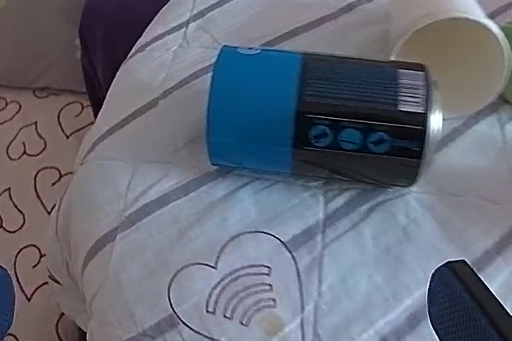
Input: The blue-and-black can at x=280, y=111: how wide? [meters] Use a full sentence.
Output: The width of the blue-and-black can at x=280, y=111 is 0.060 meters.
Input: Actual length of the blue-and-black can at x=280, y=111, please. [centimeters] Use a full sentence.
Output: From one end to the other, the blue-and-black can at x=280, y=111 is roughly 11.4 centimeters.
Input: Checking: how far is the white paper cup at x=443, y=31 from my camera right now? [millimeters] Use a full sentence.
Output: From the lens, the white paper cup at x=443, y=31 is about 253 millimeters away.
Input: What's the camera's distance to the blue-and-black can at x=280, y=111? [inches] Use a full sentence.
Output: Looking through the camera, the blue-and-black can at x=280, y=111 is about 9.3 inches away.
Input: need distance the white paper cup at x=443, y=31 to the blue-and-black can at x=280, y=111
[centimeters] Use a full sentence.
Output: The straight-line distance between the white paper cup at x=443, y=31 and the blue-and-black can at x=280, y=111 is 10.5 centimeters.
